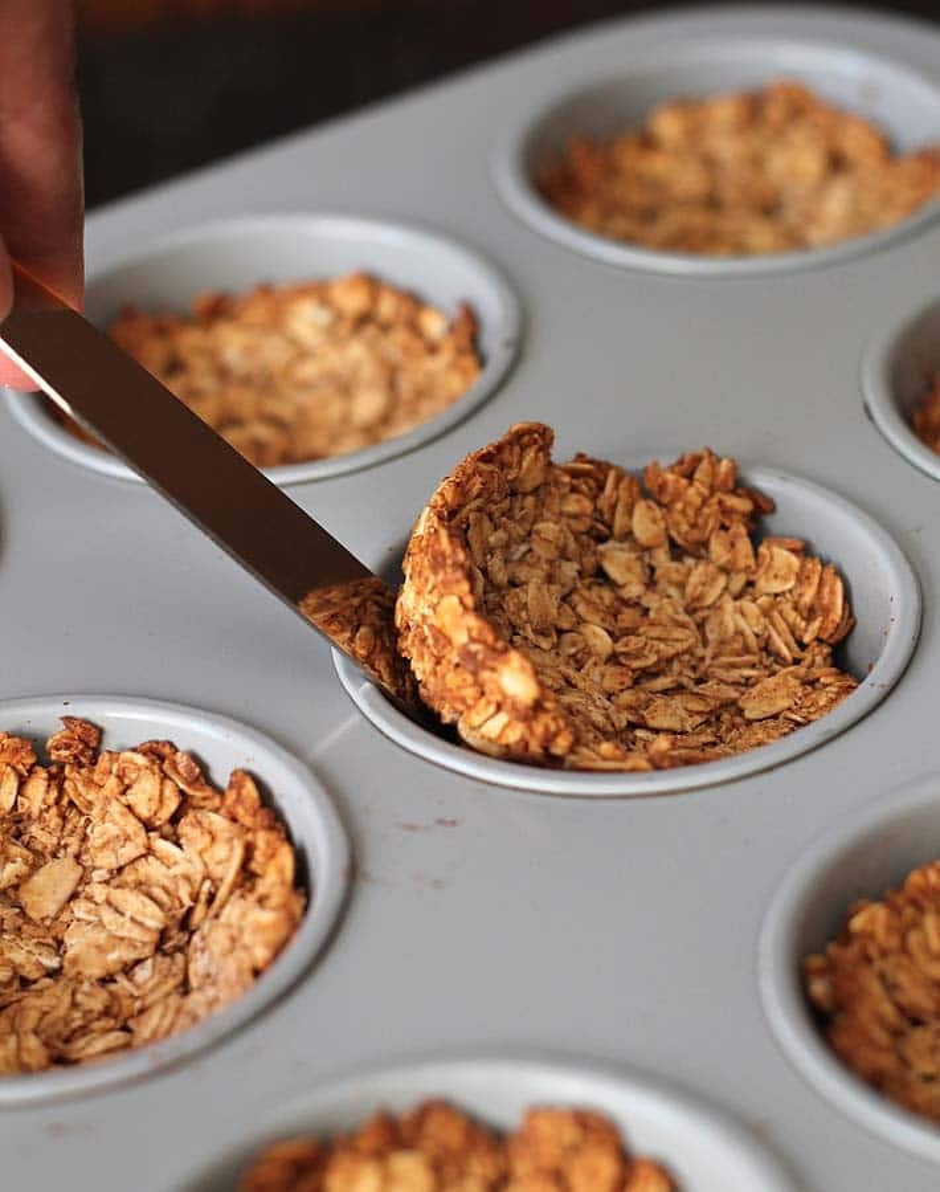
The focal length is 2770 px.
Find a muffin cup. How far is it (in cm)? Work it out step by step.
Pixel: (858, 656)
Edges: (445, 767), (914, 584)
Size in the image = sqrt((914 - 445)**2 + (767 - 584)**2) = 503 px
Actual size ~ 6.3 cm
Distance = focal length * actual size / size in the image = 2770 * 6.3 / 503 = 34.7 cm
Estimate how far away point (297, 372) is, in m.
0.434
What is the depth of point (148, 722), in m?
0.342
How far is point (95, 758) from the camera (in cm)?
34.4
